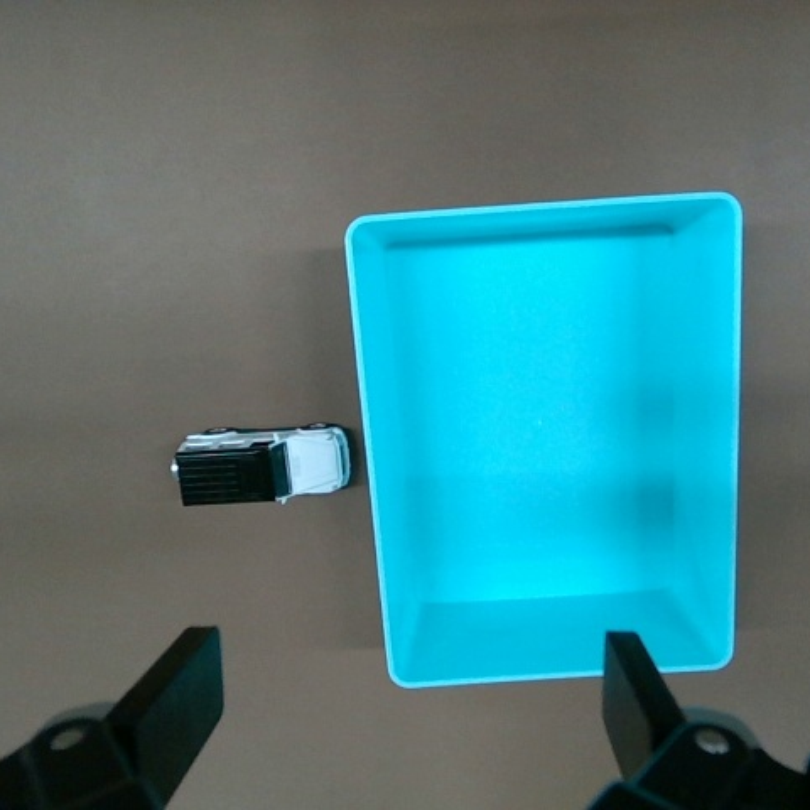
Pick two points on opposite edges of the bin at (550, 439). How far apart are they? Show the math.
Real span ≈ 20.8 cm
Edges: (364, 452), (738, 430)
Apparent span = √((738 − 364)² + (452 − 430)²) = 375 px
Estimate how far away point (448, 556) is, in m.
0.47
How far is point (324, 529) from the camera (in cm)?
47.1
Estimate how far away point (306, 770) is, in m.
0.51
